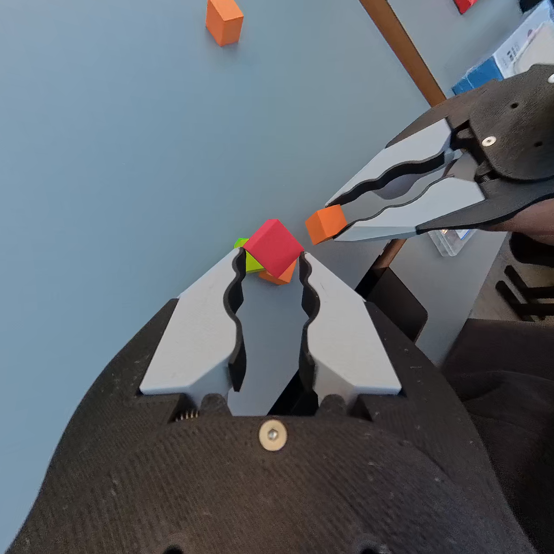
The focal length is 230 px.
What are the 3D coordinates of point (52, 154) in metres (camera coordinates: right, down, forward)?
(-0.180, -0.098, 0.186)

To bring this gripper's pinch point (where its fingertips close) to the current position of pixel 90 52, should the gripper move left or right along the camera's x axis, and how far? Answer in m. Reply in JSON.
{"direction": "left", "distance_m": 0.164}

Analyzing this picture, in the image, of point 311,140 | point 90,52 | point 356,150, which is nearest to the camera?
point 90,52

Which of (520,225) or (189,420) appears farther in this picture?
(520,225)

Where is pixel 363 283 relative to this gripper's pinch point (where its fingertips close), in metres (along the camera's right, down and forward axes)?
(0.112, 0.023, 0.151)

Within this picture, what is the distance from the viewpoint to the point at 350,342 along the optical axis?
0.076m

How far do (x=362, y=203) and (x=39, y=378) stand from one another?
0.357 metres

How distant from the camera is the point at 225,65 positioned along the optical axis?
0.824 ft

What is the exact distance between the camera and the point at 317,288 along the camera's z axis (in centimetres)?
10.2

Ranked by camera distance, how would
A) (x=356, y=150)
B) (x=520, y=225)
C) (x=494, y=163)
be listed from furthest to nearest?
(x=356, y=150) → (x=520, y=225) → (x=494, y=163)

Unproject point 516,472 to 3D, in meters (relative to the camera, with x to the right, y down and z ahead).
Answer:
(0.201, 0.164, 0.195)

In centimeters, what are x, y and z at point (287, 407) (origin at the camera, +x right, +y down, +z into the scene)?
(1.1, 13.4, 24.0)

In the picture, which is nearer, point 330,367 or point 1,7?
point 330,367

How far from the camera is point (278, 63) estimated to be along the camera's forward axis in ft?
0.908

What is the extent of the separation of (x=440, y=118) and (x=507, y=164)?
0.059 m

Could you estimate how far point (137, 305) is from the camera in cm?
19.7

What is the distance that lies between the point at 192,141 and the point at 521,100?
250 mm

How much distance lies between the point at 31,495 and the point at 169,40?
0.398 meters

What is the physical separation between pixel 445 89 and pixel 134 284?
51.5 centimetres

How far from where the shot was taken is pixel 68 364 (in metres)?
0.176

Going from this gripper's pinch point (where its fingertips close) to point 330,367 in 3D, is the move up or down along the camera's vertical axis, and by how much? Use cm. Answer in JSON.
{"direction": "down", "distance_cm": 4.1}

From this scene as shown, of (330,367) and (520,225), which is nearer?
(330,367)

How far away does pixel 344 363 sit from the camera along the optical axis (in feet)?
0.229

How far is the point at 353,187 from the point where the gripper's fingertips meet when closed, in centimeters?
9.7

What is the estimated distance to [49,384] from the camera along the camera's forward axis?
17.1 centimetres

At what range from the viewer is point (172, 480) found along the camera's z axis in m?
0.044

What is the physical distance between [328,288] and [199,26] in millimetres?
322
